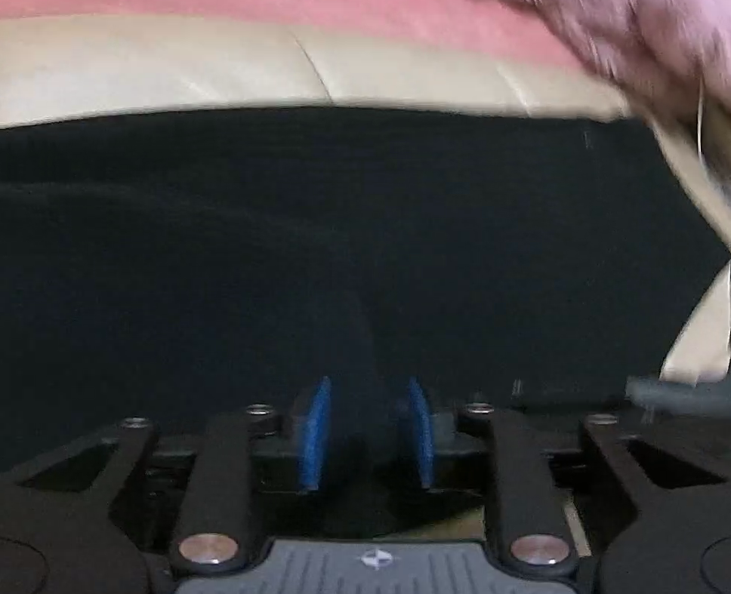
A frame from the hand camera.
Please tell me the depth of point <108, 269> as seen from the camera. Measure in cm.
20 cm, roughly.
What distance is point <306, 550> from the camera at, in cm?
The depth is 6 cm.
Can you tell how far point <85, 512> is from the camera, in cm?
It's 7 cm away.
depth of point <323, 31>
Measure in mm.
The depth is 361 mm.
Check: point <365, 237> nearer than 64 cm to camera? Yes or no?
yes
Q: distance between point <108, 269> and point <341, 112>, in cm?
roughly 17 cm
